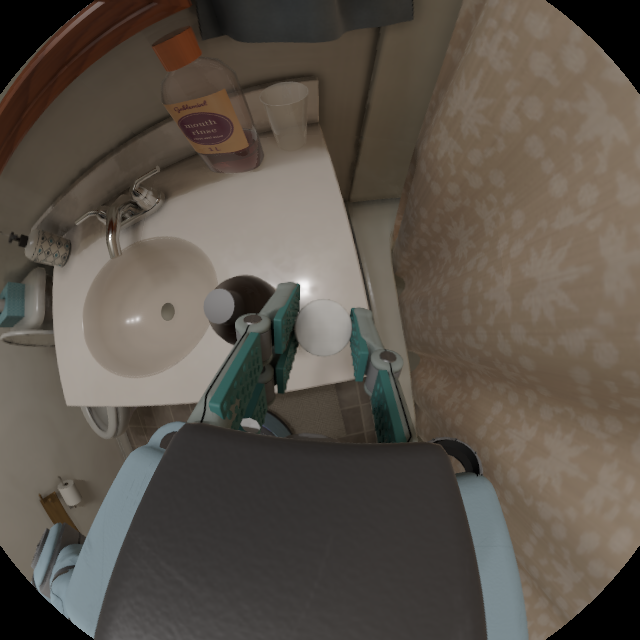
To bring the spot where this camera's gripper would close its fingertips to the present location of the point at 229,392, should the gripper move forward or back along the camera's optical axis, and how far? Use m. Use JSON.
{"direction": "back", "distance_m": 0.073}

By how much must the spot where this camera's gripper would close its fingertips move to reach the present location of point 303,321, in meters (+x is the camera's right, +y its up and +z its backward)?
(-0.011, 0.006, 0.000)

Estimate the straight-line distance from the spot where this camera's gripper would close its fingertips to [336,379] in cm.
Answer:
21.7

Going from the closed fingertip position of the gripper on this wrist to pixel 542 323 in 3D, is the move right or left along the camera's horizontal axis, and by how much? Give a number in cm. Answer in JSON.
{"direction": "right", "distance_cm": 22.4}

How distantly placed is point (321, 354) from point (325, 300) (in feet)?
0.100

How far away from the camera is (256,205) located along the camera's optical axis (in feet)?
1.116

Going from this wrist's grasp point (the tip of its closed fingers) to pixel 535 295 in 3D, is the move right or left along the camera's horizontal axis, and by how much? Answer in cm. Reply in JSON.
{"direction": "right", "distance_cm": 22.2}

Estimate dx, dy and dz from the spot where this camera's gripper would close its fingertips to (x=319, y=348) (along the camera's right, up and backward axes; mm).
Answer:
(-2, -9, 1)

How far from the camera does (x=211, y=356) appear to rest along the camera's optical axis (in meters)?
0.335

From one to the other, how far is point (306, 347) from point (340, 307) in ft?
0.097

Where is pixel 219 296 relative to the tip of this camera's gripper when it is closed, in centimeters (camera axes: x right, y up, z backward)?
(-6.9, 2.3, -1.5)

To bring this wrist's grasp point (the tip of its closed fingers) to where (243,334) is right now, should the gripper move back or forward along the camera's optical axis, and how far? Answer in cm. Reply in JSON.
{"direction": "back", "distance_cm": 4.8}

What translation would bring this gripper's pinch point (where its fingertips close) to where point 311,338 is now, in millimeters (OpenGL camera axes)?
(-7, -3, 0)

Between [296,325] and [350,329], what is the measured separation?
30mm

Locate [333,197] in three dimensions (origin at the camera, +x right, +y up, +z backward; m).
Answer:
(0.021, 0.194, -0.339)

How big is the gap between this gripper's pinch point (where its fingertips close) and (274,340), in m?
0.038

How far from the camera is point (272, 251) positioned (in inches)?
13.31

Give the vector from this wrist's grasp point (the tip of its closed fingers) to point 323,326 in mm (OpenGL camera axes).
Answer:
(0, 3, 0)

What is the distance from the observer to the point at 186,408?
3.650ft

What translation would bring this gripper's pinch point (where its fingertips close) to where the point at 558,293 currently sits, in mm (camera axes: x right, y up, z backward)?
(220, 32, -5)
